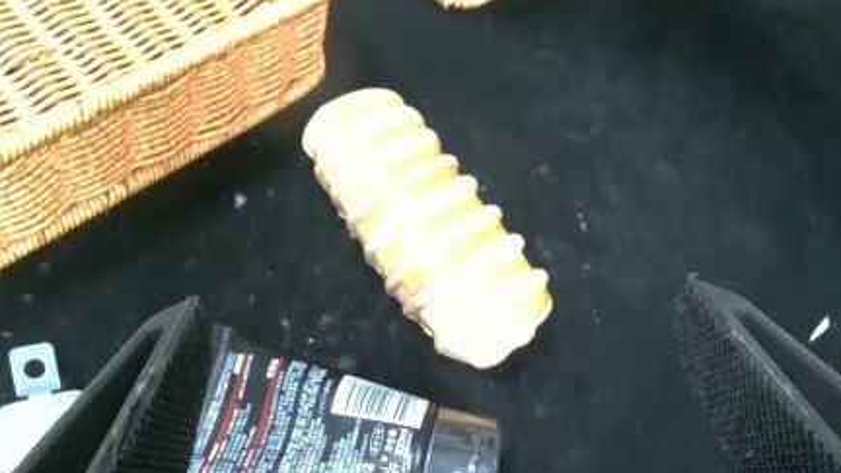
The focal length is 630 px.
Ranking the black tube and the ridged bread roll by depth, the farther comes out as the ridged bread roll.
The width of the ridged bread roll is 6.2 cm.
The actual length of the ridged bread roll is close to 14.3 cm.
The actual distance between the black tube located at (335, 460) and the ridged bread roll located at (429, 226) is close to 11.0 cm.
